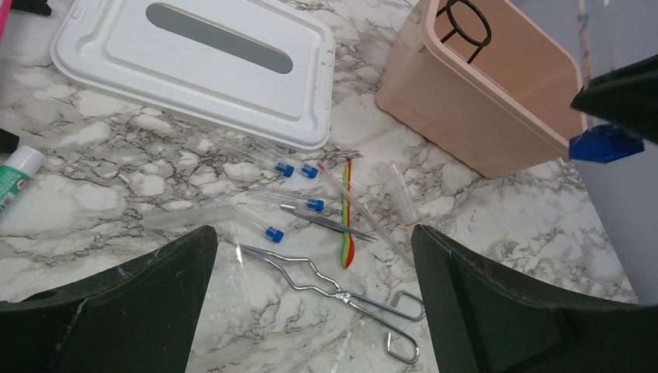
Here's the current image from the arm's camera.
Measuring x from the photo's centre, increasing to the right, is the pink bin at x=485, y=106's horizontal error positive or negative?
positive
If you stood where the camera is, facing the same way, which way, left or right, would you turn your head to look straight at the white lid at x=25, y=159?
left
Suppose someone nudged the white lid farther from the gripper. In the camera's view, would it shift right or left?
left
